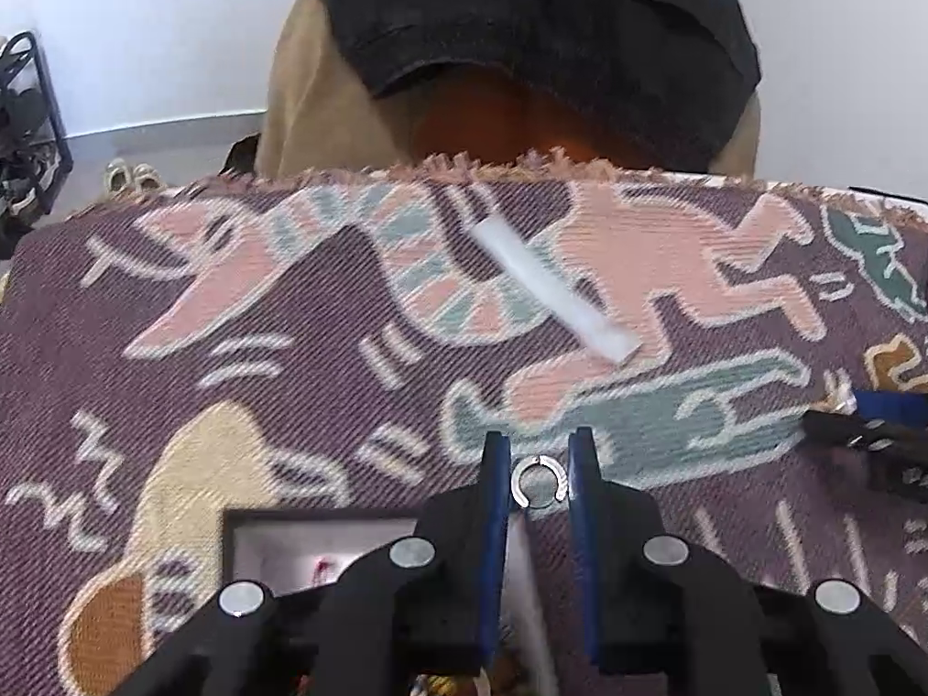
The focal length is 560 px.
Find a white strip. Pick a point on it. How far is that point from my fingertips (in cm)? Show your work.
Where the fingertips would meet: pixel (538, 446), depth: about 13.1 cm
White strip: pixel (495, 237), depth: about 32.8 cm
Forward = object depth - fingertip depth = 32.8 - 13.1 = 19.7 cm
Right of the fingertips: about -2.6 cm
Down from the fingertips: about -7.1 cm
Distance = sqrt(forward^2 + right^2 + down^2) = sqrt(19.7^2 + (-2.6)^2 + (-7.1)^2) = 21.1 cm
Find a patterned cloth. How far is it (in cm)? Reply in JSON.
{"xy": [200, 353], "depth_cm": 24.9}
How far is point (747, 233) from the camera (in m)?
0.39
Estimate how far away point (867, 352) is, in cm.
35.3
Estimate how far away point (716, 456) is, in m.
0.28
